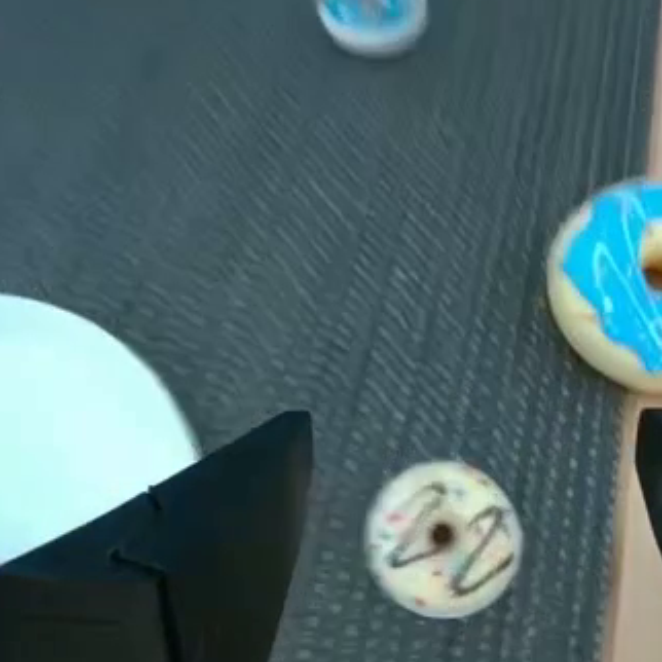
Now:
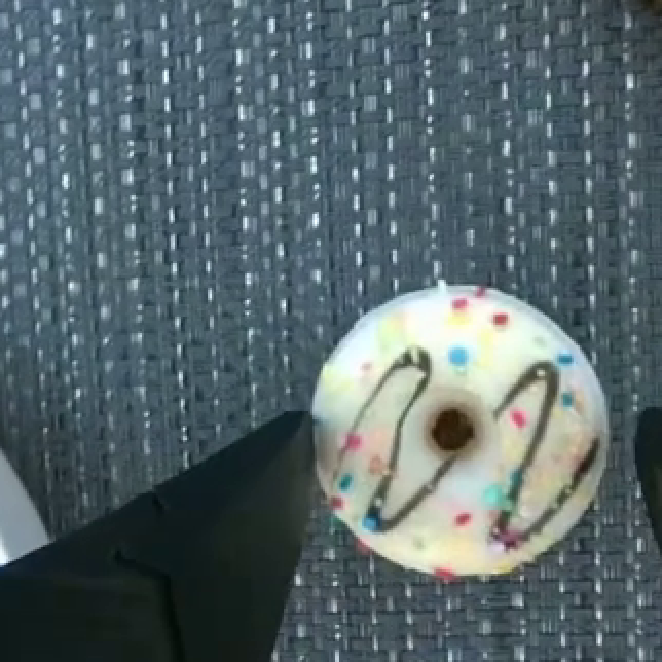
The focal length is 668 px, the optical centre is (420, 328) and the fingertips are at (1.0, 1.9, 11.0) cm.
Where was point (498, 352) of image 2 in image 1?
[477, 496]
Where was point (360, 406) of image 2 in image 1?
[411, 504]
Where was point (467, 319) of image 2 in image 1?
[468, 476]
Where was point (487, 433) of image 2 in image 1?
[460, 536]
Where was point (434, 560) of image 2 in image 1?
[417, 590]
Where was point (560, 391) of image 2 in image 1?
[501, 522]
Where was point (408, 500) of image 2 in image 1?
[412, 556]
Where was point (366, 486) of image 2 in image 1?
[394, 542]
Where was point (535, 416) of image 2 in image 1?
[486, 531]
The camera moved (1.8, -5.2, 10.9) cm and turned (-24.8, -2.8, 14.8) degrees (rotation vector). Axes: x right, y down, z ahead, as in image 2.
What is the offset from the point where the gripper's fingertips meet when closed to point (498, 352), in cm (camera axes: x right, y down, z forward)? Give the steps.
In image 1: (477, 496)
Lens distortion: small
Corrected for the turn = (477, 496) rotated by (24.8, 2.8, -14.8) degrees = (513, 181)
Shift in y = 181 − 352 = -171 px
Pixels from centre = 181 − 328 = -147 px
Depth = (focal length × move down − pixels from centre × move ahead) ÷ shift = (668 × (-5.2) − (-147) × 10.9) ÷ (-171) = (-3473.6 − (-1602.3)) ÷ (-171) = -1871.3 ÷ (-171) = 10.9 cm
Right of the camera = (x − centre x) × depth ÷ focal length = (498 − 420) × 10.9 ÷ 668 = 1.3 cm
Down from the camera = (y − centre y) × depth ÷ focal length = (352 − 328) × 10.9 ÷ 668 = 0.4 cm
From the fingertips = (right, down, depth) − fingertips = (1.3, 0.4, 10.9) − (1.0, 1.9, 11.0) = (0.3, -1.5, -0.1) cm
Between the fingers? maybe
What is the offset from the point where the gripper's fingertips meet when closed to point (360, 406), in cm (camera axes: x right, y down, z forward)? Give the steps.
In image 1: (411, 504)
Lens distortion: small
Corrected for the turn = (411, 504) rotated by (24.8, 2.8, -14.8) degrees = (451, 205)
Shift in y = 205 − 406 = -201 px
Pixels from centre = 205 − 328 = -123 px
Depth = (focal length × move down − pixels from centre × move ahead) ÷ shift = (668 × (-5.2) − (-123) × 10.9) ÷ (-201) = (-3473.6 − (-1340.7)) ÷ (-201) = -2132.9 ÷ (-201) = 10.6 cm
Right of the camera = (x − centre x) × depth ÷ focal length = (360 − 420) × 10.6 ÷ 668 = -1.0 cm
Down from the camera = (y − centre y) × depth ÷ focal length = (406 − 328) × 10.6 ÷ 668 = 1.2 cm
From the fingertips = (right, down, depth) − fingertips = (-1.0, 1.2, 10.6) − (1.0, 1.9, 11.0) = (-2.0, -0.7, -0.4) cm
Between the fingers? yes
